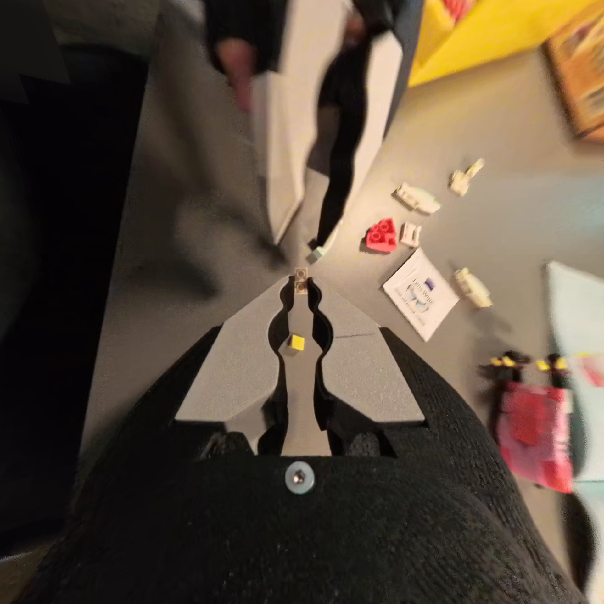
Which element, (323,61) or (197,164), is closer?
(323,61)

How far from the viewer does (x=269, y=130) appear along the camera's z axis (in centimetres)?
9.7

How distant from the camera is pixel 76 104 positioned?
0.710 feet

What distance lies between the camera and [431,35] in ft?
0.61

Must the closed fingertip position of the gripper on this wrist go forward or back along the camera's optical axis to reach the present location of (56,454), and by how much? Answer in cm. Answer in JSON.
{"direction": "forward", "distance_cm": 3.3}

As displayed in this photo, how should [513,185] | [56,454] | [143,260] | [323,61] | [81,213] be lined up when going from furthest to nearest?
[513,185] → [81,213] → [56,454] → [143,260] → [323,61]

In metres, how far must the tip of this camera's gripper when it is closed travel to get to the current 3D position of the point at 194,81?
0.15

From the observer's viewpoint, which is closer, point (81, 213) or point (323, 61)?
point (323, 61)

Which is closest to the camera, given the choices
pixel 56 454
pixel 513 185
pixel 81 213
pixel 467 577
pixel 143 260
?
pixel 467 577

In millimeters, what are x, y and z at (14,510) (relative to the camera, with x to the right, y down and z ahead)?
(-207, 150, 182)

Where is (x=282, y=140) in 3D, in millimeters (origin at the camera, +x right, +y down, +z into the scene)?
(-8, -63, 99)

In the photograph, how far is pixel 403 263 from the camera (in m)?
0.20

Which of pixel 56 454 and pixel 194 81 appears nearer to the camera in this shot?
pixel 194 81

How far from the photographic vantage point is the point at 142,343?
0.13 metres

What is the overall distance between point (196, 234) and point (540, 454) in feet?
0.86

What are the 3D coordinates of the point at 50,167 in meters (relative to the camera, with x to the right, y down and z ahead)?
(-0.196, -0.104, 0.197)

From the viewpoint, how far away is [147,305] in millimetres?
136

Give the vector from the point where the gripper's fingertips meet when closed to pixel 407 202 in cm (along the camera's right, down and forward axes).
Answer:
(8.7, -6.8, 5.5)

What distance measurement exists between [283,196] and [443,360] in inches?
6.64

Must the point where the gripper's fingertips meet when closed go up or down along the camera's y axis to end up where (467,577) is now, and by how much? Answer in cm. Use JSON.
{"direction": "down", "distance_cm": 5.6}

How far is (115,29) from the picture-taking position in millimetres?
796

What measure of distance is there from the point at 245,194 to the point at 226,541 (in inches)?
6.53

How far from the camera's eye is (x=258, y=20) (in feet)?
0.28

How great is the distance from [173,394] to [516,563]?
0.257 ft

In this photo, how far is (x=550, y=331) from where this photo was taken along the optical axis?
0.787 feet

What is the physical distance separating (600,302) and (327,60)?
367mm

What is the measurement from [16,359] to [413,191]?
31.4 centimetres
